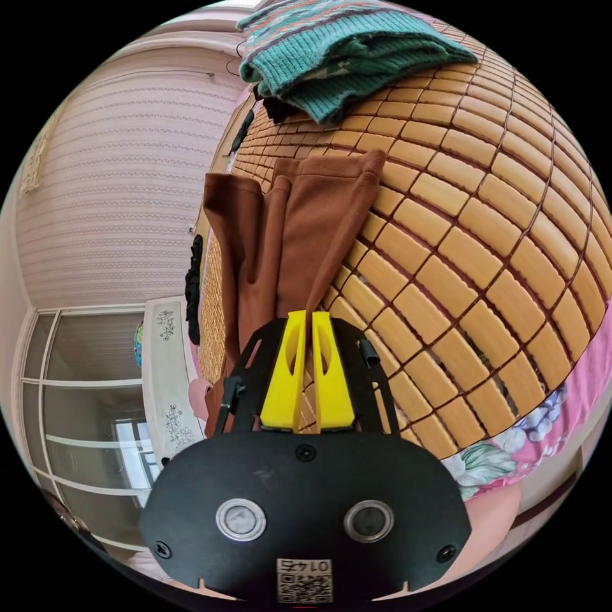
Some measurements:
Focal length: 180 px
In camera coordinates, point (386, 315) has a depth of 110 millimetres.
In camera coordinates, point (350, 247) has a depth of 127 millimetres.
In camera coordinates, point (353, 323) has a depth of 131 millimetres.
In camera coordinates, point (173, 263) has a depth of 1348 millimetres.
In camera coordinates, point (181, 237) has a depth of 1241 millimetres.
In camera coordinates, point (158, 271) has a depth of 1307 millimetres.
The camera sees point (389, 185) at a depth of 97 millimetres.
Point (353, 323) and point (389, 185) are 103 millimetres apart.
